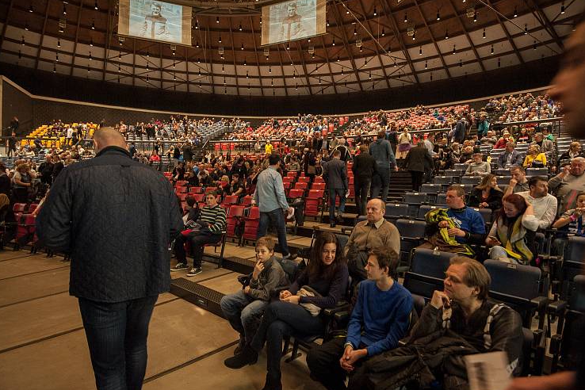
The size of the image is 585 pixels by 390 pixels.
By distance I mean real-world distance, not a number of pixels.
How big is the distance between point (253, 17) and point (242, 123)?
678 cm

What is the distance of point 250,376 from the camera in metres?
2.73

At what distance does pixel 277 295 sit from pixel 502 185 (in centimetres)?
447

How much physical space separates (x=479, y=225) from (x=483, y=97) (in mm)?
21692

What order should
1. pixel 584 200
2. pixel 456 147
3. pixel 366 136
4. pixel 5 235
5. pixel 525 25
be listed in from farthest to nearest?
pixel 525 25
pixel 366 136
pixel 456 147
pixel 5 235
pixel 584 200

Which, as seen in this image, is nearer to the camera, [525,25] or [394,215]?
[394,215]

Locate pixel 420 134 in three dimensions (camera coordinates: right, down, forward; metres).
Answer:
(4.48, -2.12, 12.06)

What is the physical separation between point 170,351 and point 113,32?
986 inches

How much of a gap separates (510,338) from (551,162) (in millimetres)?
7345

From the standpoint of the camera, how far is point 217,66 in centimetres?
2675

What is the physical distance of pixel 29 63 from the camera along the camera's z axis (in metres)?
22.9

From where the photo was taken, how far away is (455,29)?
20.0 m

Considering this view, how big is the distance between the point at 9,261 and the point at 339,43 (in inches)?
868

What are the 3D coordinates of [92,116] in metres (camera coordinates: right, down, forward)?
(-14.77, -5.83, 25.79)

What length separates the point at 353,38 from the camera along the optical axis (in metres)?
22.5

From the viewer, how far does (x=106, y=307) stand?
165cm

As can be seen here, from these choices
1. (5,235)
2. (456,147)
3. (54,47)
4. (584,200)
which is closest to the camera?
(584,200)

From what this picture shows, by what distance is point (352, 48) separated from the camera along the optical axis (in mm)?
23435

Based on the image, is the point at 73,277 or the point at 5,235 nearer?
the point at 73,277

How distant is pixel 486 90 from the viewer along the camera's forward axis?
2159 centimetres

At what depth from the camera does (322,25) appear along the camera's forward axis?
11902mm

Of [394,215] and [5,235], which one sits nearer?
[394,215]

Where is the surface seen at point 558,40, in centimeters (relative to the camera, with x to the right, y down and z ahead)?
(1365, -791, 1754)
